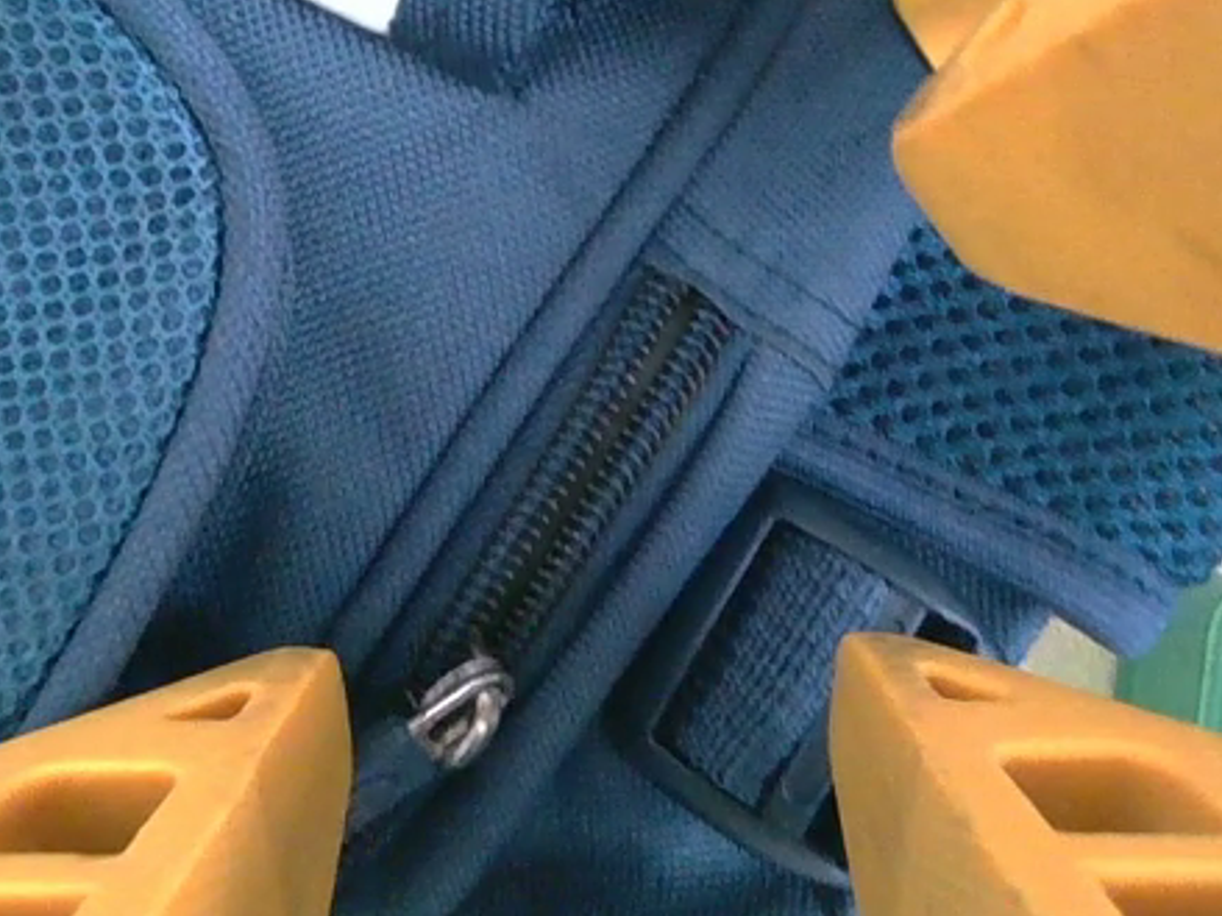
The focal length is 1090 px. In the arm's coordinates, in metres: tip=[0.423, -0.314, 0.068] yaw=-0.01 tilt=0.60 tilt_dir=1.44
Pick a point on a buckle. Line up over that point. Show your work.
Buckle: pixel (789, 828)
Spot straight below the gripper: (586, 678)
Error right in the picture: about 0.019 m
Error up in the picture: about -0.014 m
Picture right, in the arm's axes = (cos(yaw), sin(yaw)) = (cos(-0.01), sin(-0.01)) = (1.000, -0.010)
Picture up, in the arm's axes = (-sin(yaw), cos(yaw)) = (0.010, 1.000)
Move = error right * picture right + error up * picture up = 0.019 * (1.000, -0.010) + (-0.014) * (0.010, 1.000) = (0.019, -0.014) m
New position = tip + move = (0.423, -0.314) + (0.019, -0.014) = (0.442, -0.328) m
Length of the move = sqrt(0.019^2 + (-0.014)^2) = 0.024 m
Lined up already (within 0.02 m)? 0.024 >= 0.02, so no
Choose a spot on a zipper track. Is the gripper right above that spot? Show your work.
Zipper track: pixel (666, 346)
Spot straight below the gripper: (586, 678)
Error right in the picture: about 0.008 m
Error up in the picture: about 0.032 m
Picture right, in the arm's axes = (cos(yaw), sin(yaw)) = (cos(-0.01), sin(-0.01)) = (1.000, -0.010)
Picture up, in the arm's axes = (-sin(yaw), cos(yaw)) = (0.010, 1.000)
Move = error right * picture right + error up * picture up = 0.008 * (1.000, -0.010) + 0.032 * (0.010, 1.000) = (0.008, 0.032) m
New position = tip + move = (0.423, -0.314) + (0.008, 0.032) = (0.431, -0.282) m
Length of the move = sqrt(0.008^2 + 0.032^2) = 0.033 m
Lined up (within 0.02 m)? 0.033 >= 0.02, so no
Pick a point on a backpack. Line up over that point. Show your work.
Backpack: pixel (499, 338)
Spot straight below the gripper: (586, 678)
Error right in the picture: about -0.008 m
Error up in the picture: about 0.032 m
Picture right, in the arm's axes = (cos(yaw), sin(yaw)) = (cos(-0.01), sin(-0.01)) = (1.000, -0.010)
Picture up, in the arm's axes = (-sin(yaw), cos(yaw)) = (0.010, 1.000)
Move = error right * picture right + error up * picture up = -0.008 * (1.000, -0.010) + 0.032 * (0.010, 1.000) = (-0.008, 0.032) m
New position = tip + move = (0.423, -0.314) + (-0.008, 0.032) = (0.415, -0.282) m
Length of the move = sqrt((-0.008)^2 + 0.032^2) = 0.033 m
Lined up already (within 0.02 m)? 0.033 >= 0.02, so no
